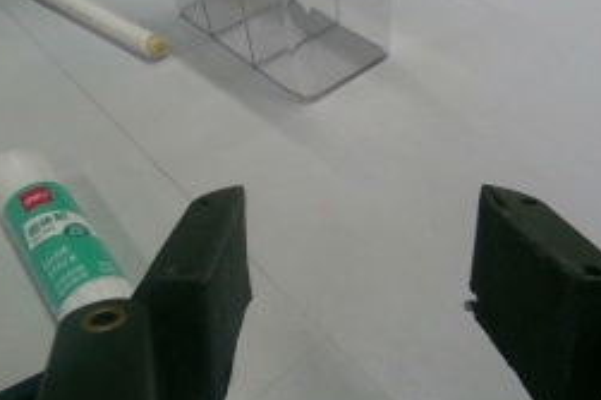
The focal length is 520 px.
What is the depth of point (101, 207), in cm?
21.9
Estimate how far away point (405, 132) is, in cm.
23.4
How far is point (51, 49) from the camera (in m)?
0.304
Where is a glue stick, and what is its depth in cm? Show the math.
Pixel: (53, 235)
Opposite edges: (20, 253), (82, 214)
Span in pixels = √((82 - 20)² + (253 - 214)²) = 73 px
Actual span ≈ 2.4 cm
Depth = focal length · actual span / span in pixels = 520 · 2.4 / 73 = 17.1 cm
